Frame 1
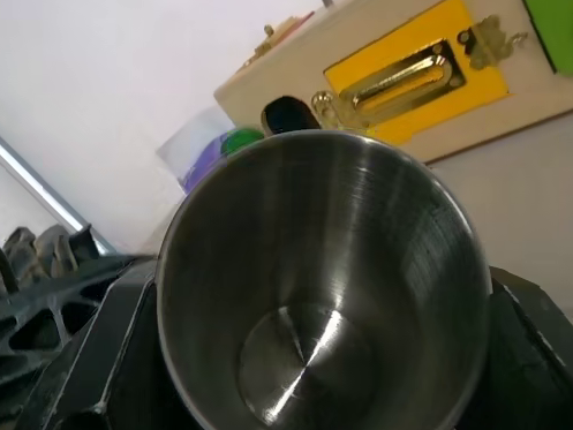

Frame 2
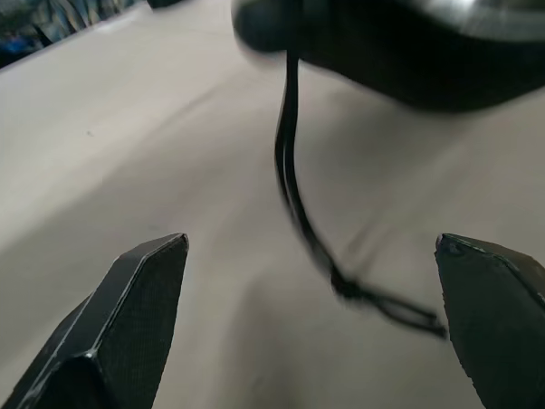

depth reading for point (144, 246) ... 8.5 cm.
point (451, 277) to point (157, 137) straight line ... 19.1 cm.
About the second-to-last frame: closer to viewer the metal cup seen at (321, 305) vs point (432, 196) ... Point (432, 196).
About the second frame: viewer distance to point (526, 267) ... 7.0 cm.
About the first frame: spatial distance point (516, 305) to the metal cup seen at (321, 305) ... 4.5 cm.
